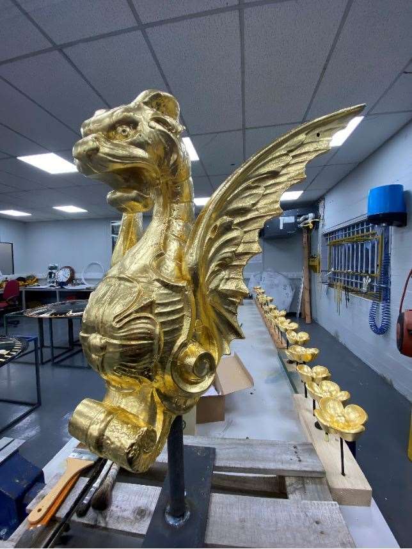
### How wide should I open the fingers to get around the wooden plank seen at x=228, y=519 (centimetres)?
9 cm

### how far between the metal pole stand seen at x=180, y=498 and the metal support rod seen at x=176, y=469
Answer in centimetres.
5 cm

